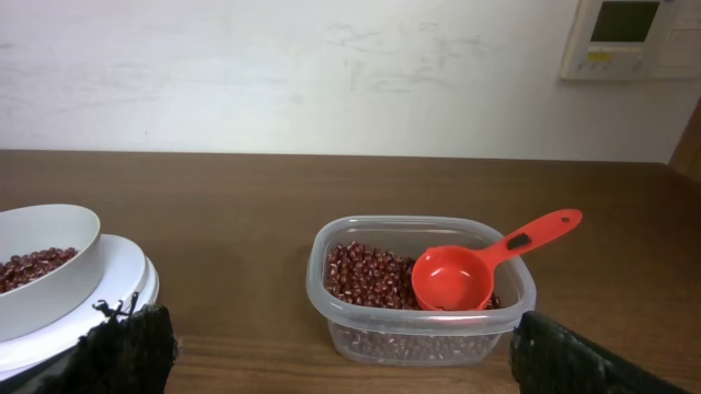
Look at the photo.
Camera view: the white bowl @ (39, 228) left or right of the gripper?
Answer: Left, no doubt.
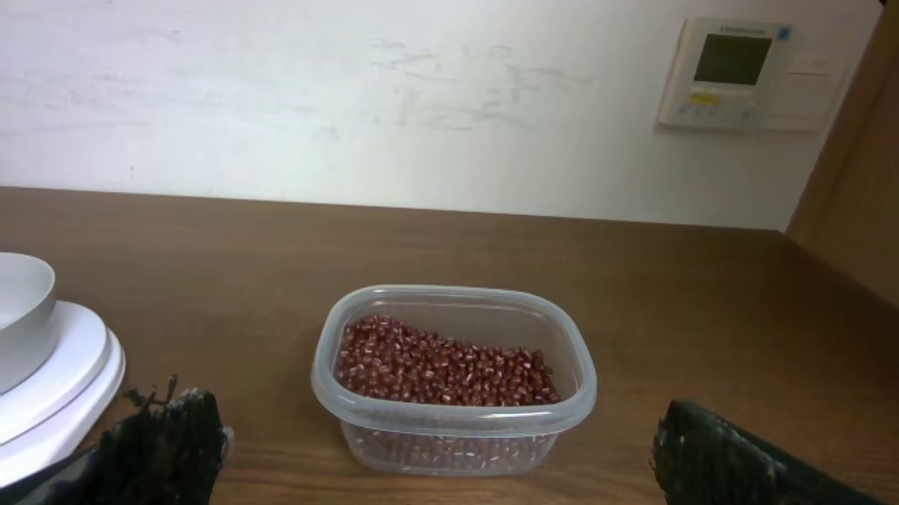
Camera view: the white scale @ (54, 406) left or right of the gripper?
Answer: Left, no doubt.
